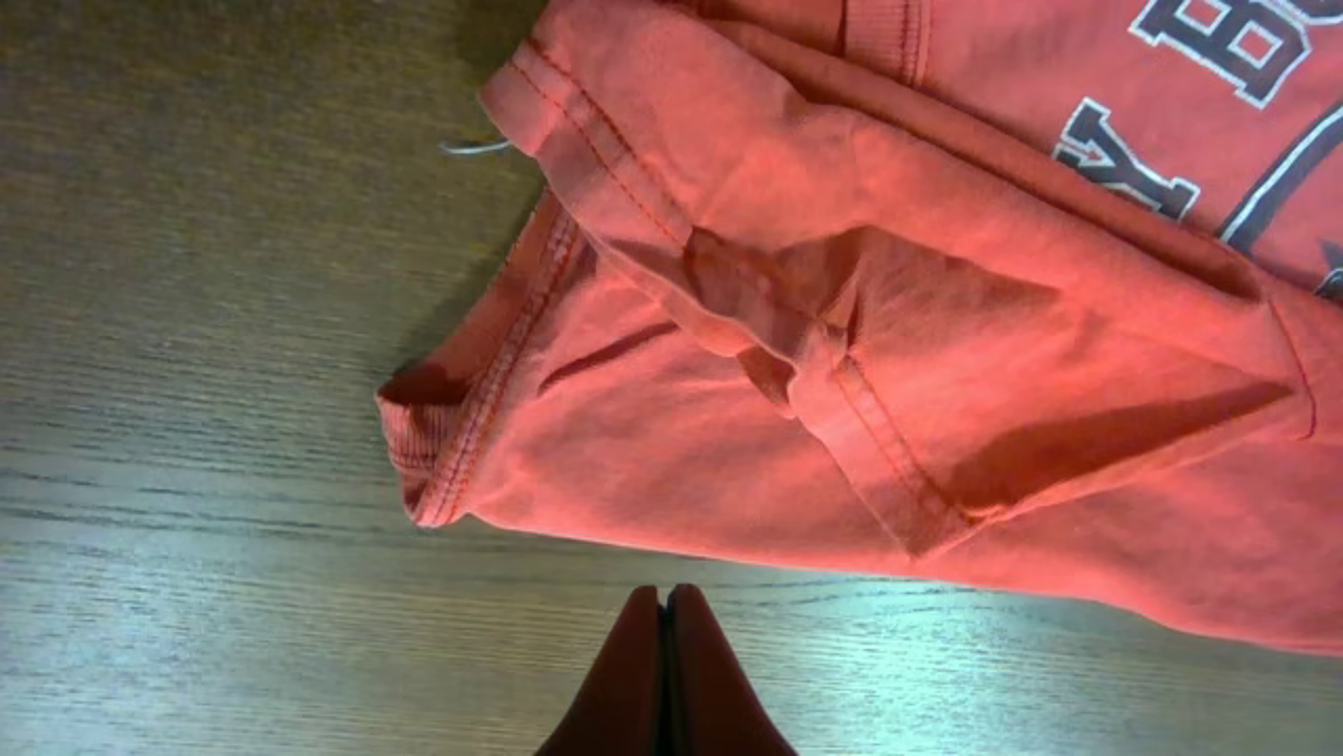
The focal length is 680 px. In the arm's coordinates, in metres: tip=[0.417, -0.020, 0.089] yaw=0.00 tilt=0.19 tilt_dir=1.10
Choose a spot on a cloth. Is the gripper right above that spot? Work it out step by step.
Cloth: at (846, 347)
Spot straight below the gripper: (639, 406)
Offset right in the image ≈ 0.048 m
Offset up in the image ≈ 0.021 m
Image right, in the arm's axes = (cos(yaw), sin(yaw)) = (cos(0.00), sin(0.00)) = (1.000, 0.000)
Image up, in the arm's axes = (-sin(yaw), cos(yaw)) = (0.000, 1.000)
Move = offset right * image right + offset up * image up = 0.048 * (1.000, 0.000) + 0.021 * (0.000, 1.000) = (0.048, 0.021) m
Goal = tip + move = (0.417, -0.020) + (0.048, 0.021) = (0.465, 0.001) m
Distance to move = sqrt(0.048^2 + 0.021^2) = 0.052 m
Lined up (within 0.02 m)? 0.052 >= 0.02, so no
